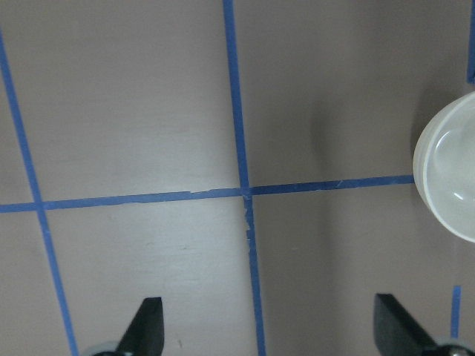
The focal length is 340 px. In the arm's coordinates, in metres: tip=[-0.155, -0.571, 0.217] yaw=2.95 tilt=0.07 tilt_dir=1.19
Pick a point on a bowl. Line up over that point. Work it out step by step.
Bowl: at (444, 153)
Going straight down, the gripper lands at: (254, 193)
Offset right in the image: about 0.204 m
Offset up in the image: about 0.041 m
Image right, in the arm's axes = (cos(yaw), sin(yaw)) = (cos(2.95), sin(2.95)) = (-0.982, 0.190)
Image up, in the arm's axes = (-sin(yaw), cos(yaw)) = (-0.190, -0.982)
Move = offset right * image right + offset up * image up = 0.204 * (-0.982, 0.190) + 0.041 * (-0.190, -0.982) = (-0.208, -0.002) m
Goal = tip + move = (-0.155, -0.571) + (-0.208, -0.002) = (-0.363, -0.573) m
Distance to move = sqrt((-0.208)^2 + (-0.002)^2) = 0.208 m
Already lined up (within 0.02 m)? 0.208 >= 0.02, so no
